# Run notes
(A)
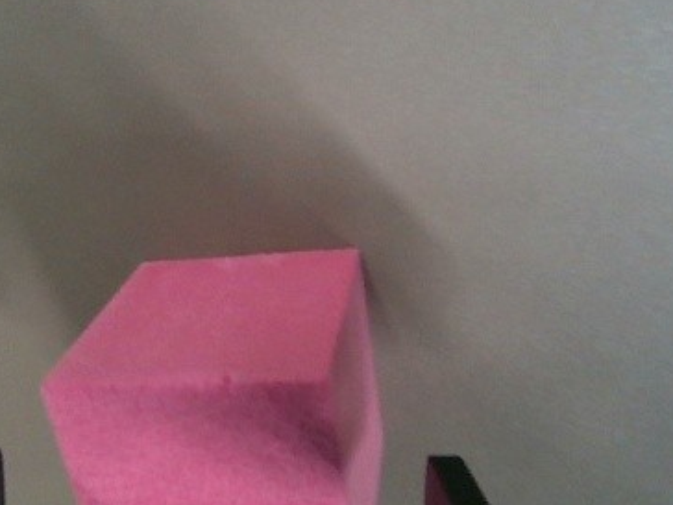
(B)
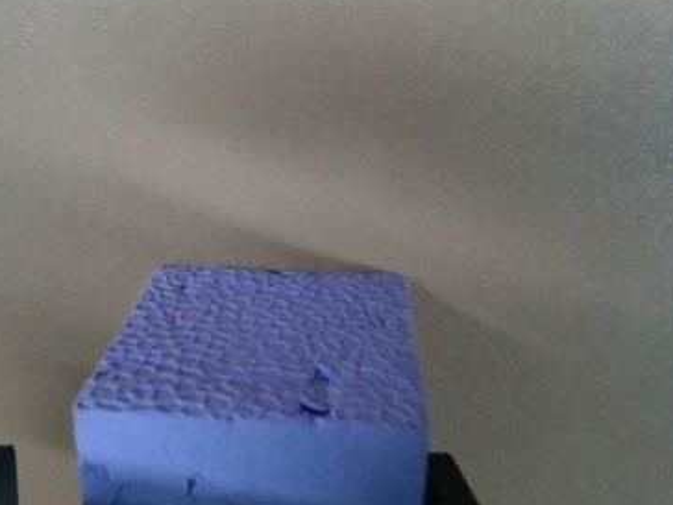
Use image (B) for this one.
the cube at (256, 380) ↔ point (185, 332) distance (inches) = 1
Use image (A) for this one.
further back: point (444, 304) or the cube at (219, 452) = point (444, 304)
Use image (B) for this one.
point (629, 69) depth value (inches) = 6
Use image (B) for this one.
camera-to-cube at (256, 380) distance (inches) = 5
